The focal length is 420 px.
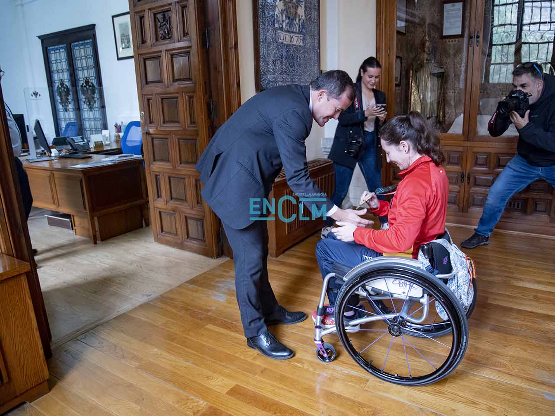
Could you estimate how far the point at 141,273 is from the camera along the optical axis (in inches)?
119

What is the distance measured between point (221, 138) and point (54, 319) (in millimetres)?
1537

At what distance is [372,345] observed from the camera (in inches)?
80.7

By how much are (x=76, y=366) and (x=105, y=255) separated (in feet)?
5.14

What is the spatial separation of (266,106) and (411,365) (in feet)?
4.39

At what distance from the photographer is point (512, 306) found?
7.76 ft

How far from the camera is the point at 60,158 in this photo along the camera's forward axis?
434 cm

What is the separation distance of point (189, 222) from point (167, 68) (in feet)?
3.87

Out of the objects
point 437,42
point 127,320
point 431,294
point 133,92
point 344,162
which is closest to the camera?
point 431,294

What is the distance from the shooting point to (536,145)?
2676 millimetres

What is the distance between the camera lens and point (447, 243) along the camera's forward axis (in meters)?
1.68

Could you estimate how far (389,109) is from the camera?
3923mm

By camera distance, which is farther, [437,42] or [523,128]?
[437,42]

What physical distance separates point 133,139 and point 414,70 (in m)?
3.25

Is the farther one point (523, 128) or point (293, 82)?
point (293, 82)

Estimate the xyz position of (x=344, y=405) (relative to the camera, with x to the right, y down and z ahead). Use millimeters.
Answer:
(267, 785, 1648)

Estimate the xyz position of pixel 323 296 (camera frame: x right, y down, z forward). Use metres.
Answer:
(0.20, 0.38, 1.80)

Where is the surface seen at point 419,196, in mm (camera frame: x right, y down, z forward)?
(552, -43, 1602)

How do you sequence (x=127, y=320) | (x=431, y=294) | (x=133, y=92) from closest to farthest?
(x=431, y=294)
(x=127, y=320)
(x=133, y=92)

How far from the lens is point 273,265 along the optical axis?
3.07m

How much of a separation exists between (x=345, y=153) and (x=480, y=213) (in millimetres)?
1506

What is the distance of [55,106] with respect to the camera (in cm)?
677

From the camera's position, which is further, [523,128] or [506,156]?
[506,156]
